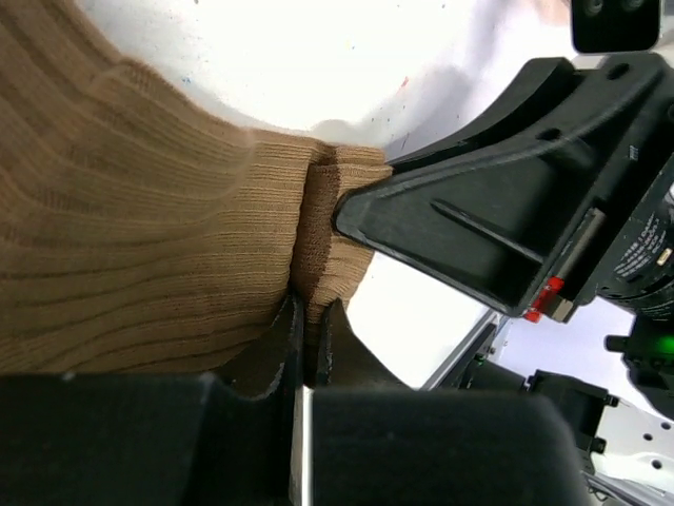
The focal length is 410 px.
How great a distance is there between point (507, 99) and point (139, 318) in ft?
0.533

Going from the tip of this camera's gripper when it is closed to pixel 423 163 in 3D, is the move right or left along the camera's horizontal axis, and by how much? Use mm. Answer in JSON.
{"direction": "right", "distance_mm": 40}

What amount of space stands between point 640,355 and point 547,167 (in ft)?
0.474

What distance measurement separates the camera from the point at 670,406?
0.736 ft

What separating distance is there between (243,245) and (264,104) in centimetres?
4.2

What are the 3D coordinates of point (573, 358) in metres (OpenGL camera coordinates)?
(0.396, -0.171, -0.679)

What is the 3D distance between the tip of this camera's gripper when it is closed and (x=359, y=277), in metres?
0.018

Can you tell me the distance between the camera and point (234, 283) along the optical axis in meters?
0.129

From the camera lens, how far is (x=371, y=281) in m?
0.217

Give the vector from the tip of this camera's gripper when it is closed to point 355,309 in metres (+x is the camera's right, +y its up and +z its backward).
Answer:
(0.016, -0.010, -0.063)

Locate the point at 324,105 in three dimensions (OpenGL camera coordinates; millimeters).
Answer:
(-4, 51, -141)

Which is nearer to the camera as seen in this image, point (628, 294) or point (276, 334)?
point (276, 334)

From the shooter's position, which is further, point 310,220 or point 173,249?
point 310,220

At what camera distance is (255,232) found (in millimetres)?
130

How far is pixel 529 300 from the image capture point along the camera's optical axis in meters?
0.152

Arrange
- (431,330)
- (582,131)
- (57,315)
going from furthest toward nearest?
(431,330) → (582,131) → (57,315)

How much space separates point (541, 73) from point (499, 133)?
3.3cm

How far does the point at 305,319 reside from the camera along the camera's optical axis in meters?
0.130

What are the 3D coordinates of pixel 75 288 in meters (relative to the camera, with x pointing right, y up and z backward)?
(-0.057, -0.007, -0.090)

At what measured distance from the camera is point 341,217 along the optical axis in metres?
0.135

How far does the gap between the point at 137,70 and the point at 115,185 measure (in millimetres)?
24

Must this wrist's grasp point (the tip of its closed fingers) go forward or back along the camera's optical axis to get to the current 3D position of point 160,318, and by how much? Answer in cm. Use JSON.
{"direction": "back", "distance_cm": 3.5}

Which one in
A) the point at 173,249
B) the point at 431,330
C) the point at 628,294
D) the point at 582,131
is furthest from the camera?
the point at 431,330

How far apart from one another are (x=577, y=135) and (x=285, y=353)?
119 mm

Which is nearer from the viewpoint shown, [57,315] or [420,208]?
[57,315]

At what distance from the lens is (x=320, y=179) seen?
13.9cm

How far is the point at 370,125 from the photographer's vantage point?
0.549 feet
